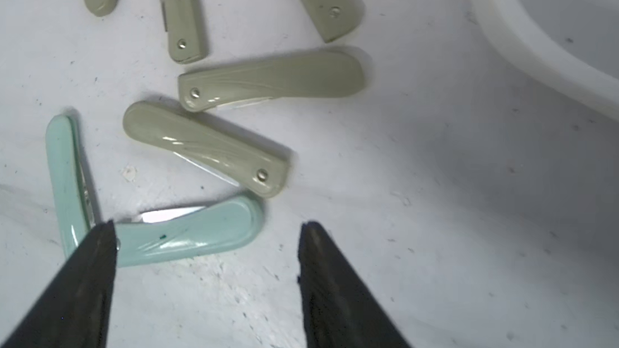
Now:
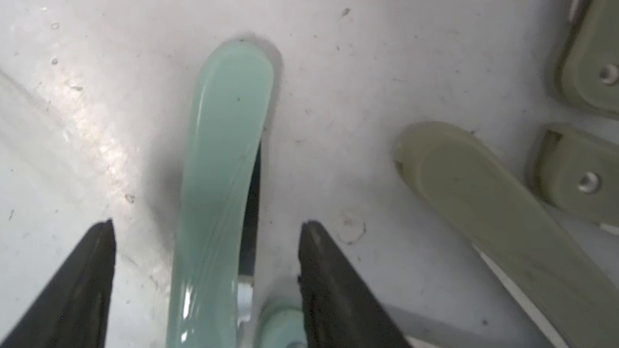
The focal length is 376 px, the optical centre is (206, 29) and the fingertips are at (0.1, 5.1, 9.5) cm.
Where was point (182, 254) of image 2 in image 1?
[60, 220]
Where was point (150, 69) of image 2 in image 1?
[38, 147]
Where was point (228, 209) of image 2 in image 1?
[68, 188]
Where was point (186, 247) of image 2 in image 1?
[60, 215]
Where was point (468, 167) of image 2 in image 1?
[145, 115]
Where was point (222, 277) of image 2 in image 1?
[78, 222]
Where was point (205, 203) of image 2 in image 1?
[60, 191]
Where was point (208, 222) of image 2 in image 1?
[63, 199]
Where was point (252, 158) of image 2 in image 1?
[72, 161]
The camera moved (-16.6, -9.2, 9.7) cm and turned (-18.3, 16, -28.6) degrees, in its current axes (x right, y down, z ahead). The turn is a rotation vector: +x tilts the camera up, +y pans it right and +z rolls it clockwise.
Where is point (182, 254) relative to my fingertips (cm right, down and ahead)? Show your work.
Same point in image 1: (60, 220)
Lens distortion: small
Without the rotation = (60, 220) rotated by (18.3, -16, 28.6) degrees = (-115, -15)
Shift in x = -115 - 182 = -297 px
Pixels from centre = -115 - 206 = -321 px
Depth = (focal length × move right - pixels from centre × move ahead) / shift = (376 × (-16.6) - (-321) × 9.7) / (-297) = (-6241.6 - (-3113.7)) / (-297) = -3127.9 / (-297) = 10.5 cm
Right of the camera ≈ -0.7 cm
Down from the camera ≈ 5.9 cm
From the fingertips = (right, down, depth) - fingertips = (-0.7, 5.9, 10.5) - (0.1, 5.1, 9.5) = (-0.8, 0.8, 1.0) cm
Between the fingers? maybe
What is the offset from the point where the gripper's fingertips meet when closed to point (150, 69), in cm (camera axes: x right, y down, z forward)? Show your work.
Same point in image 1: (38, 147)
Lens distortion: small
Without the rotation = (38, 147) rotated by (18.3, -16, 28.6) degrees = (-117, -102)
Shift in x = -117 - 150 = -267 px
Pixels from centre = -117 - 206 = -323 px
Depth = (focal length × move right - pixels from centre × move ahead) / shift = (376 × (-16.6) - (-323) × 9.7) / (-267) = (-6241.6 - (-3133.1)) / (-267) = -3108.5 / (-267) = 11.6 cm
Right of the camera = (x - centre x) × depth / focal length = (150 - 206) × 11.6 / 376 = -1.7 cm
Down from the camera = (y - centre y) × depth / focal length = (69 - 29) × 11.6 / 376 = 1.2 cm
From the fingertips = (right, down, depth) - fingertips = (-1.7, 1.2, 11.6) - (0.1, 5.1, 9.5) = (-1.8, -3.9, 2.1) cm
Between the fingers? no
